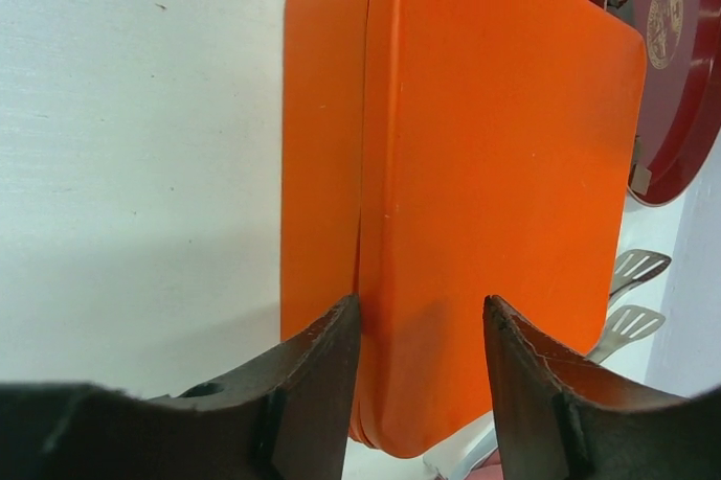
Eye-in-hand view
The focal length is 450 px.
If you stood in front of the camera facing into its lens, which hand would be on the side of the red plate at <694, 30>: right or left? left
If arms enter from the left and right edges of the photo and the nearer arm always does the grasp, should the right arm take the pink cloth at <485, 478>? yes
